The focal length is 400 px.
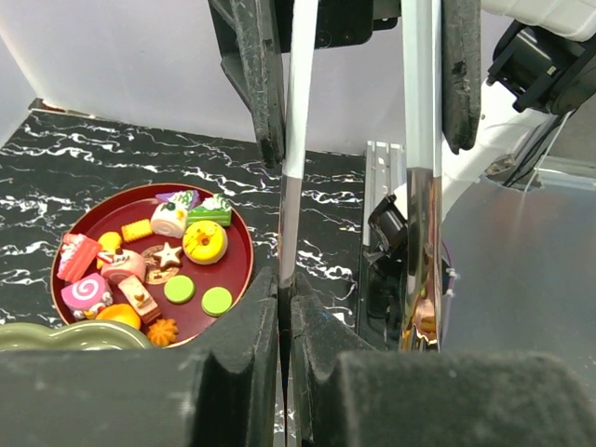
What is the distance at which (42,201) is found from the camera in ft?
2.28

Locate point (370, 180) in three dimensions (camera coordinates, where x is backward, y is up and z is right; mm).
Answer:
(-780, 83, 138)

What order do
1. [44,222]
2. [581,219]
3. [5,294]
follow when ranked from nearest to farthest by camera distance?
[5,294] < [44,222] < [581,219]

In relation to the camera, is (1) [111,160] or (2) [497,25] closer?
(2) [497,25]

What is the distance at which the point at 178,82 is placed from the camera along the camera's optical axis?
30.14 inches

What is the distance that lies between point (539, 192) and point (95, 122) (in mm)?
912

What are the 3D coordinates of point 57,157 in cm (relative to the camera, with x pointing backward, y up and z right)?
(-75.9, 12.6, -46.2)

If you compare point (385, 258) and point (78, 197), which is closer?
point (385, 258)

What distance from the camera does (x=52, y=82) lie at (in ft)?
2.70

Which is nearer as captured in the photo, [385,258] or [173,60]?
[385,258]

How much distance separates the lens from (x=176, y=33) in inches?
27.12

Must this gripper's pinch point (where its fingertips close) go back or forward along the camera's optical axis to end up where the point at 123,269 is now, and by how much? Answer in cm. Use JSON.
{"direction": "forward", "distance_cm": 42.7}

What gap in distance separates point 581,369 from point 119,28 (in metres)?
0.92

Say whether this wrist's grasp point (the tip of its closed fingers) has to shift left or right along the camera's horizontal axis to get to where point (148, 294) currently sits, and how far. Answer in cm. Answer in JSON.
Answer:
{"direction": "left", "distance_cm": 20.6}

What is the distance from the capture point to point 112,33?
0.71 metres

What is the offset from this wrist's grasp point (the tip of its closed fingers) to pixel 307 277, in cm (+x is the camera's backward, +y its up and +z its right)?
(-49.7, -6.8, 2.1)

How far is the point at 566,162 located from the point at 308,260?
0.62m

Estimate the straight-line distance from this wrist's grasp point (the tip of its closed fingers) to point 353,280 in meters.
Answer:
0.52

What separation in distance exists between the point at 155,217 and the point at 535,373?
25.85 inches

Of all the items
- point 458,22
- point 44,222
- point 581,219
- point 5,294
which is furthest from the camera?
point 581,219

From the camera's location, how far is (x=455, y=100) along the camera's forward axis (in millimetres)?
100

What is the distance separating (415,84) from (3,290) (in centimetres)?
69.2

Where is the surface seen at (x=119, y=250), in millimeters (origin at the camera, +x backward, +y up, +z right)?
(-624, -42, -280)

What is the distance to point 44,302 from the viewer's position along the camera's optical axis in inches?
23.11

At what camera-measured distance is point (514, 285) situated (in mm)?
668

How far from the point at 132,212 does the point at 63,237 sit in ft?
0.39

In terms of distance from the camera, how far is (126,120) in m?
0.88
